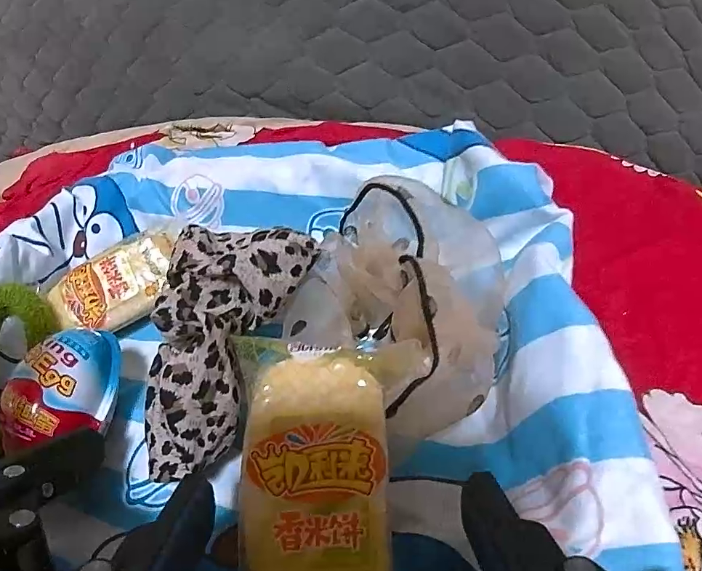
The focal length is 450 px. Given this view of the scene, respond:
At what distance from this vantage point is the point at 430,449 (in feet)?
0.496

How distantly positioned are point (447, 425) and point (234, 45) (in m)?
0.461

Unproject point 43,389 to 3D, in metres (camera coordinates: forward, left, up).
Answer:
(0.132, 0.112, -0.033)

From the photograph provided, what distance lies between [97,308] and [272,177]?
116 mm

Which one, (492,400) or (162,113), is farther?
(162,113)

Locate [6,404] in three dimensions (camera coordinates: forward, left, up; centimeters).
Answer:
(12.6, 13.0, -3.8)

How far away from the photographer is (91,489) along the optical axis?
0.145 m

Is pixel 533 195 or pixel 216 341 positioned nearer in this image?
pixel 216 341

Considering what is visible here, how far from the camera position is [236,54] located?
1.452ft

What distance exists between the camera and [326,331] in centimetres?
16.1

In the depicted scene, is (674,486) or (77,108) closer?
(674,486)

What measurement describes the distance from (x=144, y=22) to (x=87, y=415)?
491 millimetres

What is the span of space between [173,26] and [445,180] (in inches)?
16.49

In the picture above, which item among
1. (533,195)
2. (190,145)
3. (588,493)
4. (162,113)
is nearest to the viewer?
(588,493)

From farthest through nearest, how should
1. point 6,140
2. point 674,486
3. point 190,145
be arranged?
point 6,140
point 190,145
point 674,486

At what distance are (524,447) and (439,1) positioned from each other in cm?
42.5

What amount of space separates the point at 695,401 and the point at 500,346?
0.350 feet

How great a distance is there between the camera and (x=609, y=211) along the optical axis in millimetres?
259

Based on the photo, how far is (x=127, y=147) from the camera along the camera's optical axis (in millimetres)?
388

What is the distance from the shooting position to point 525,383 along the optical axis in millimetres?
132

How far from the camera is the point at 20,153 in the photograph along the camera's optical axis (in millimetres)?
534

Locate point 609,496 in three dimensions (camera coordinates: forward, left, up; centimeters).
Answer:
(8.6, -6.4, -4.8)

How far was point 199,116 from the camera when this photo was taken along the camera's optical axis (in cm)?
48.9
